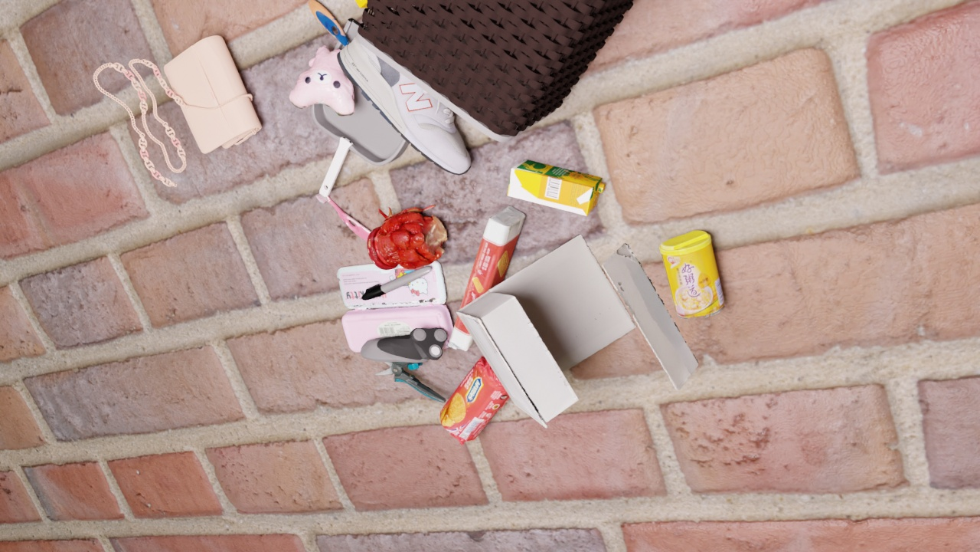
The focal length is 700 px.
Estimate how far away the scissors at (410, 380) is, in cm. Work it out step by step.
Opposite edges: (380, 371), (445, 401)
True size across the line of sight ≈ 11.9 cm
Size in pixels = √((445 − 380)² + (401 − 371)²) = 72 px
Distance from the camera = focal length × true size ÷ size in pixels = 700 × 11.9 ÷ 72 = 115.7 cm
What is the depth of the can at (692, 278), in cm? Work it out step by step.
Opposite edges: (683, 233), (706, 316)
True size across the line of sight ≈ 11.5 cm
Size in pixels = √((706 − 683)² + (316 − 233)²) = 86 px
Distance from the camera = focal length × true size ÷ size in pixels = 700 × 11.5 ÷ 86 = 93.6 cm
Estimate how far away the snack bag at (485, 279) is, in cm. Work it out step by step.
Opposite edges: (511, 206), (460, 350)
True size across the line of sight ≈ 22.9 cm
Size in pixels = √((511 − 460)² + (350 − 206)²) = 153 px
Distance from the camera = focal length × true size ÷ size in pixels = 700 × 22.9 ÷ 153 = 104.8 cm
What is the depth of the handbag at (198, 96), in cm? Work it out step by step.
Opposite edges: (100, 65), (175, 185)
True size across the line of sight ≈ 21.6 cm
Size in pixels = √((175 − 100)² + (185 − 65)²) = 142 px
Distance from the camera = focal length × true size ÷ size in pixels = 700 × 21.6 ÷ 142 = 106.5 cm
